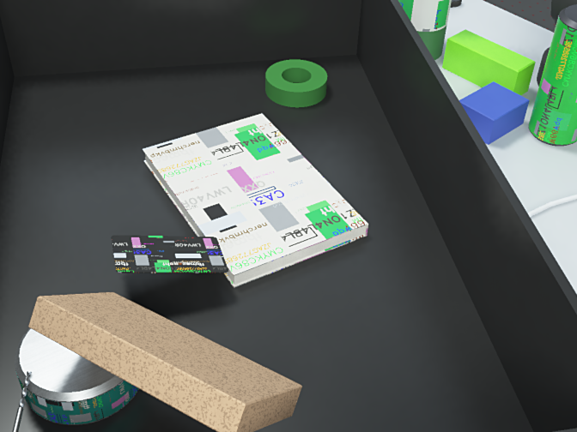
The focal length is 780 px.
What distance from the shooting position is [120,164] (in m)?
0.749

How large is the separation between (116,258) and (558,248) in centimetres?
37.6

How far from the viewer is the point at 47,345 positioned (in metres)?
0.539

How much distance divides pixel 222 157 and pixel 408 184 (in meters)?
0.176

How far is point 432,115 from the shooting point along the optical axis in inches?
26.75

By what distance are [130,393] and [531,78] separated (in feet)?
1.847

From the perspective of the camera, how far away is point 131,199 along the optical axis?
0.711 metres

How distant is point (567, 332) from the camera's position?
0.477m

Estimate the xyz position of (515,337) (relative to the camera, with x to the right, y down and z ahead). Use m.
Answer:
(0.161, 0.086, 0.552)

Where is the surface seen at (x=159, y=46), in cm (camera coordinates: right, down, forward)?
(-14.3, -18.7, 86.7)

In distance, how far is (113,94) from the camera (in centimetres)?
83.9

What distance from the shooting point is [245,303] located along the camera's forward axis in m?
0.620

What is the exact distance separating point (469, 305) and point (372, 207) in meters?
0.137

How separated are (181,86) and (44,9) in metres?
0.160

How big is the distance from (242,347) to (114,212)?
0.192m

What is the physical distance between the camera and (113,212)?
69.7 cm

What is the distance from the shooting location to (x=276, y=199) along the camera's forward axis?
27.32 inches

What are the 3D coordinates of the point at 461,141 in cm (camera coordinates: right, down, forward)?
(13.7, -5.9, 61.8)
